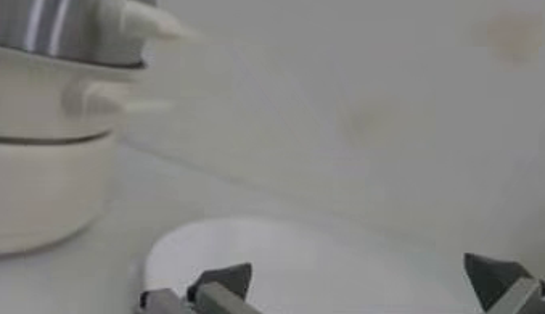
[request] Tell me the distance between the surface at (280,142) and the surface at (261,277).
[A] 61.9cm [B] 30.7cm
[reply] [B]
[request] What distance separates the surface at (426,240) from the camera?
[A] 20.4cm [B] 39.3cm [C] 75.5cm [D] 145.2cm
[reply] [C]
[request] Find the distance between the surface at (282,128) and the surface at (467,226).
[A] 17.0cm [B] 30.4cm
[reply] [B]
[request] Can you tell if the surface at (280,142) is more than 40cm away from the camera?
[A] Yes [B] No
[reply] [A]
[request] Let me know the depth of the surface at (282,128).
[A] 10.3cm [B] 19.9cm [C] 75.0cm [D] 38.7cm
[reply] [C]
